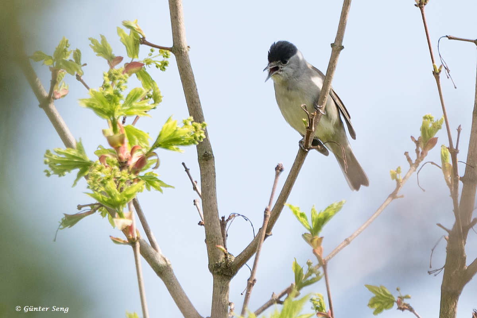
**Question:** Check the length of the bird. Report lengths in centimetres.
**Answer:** It measures roughly 13.0 centimeters.

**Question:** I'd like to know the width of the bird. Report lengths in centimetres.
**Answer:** It's about 4.3 centimeters across.

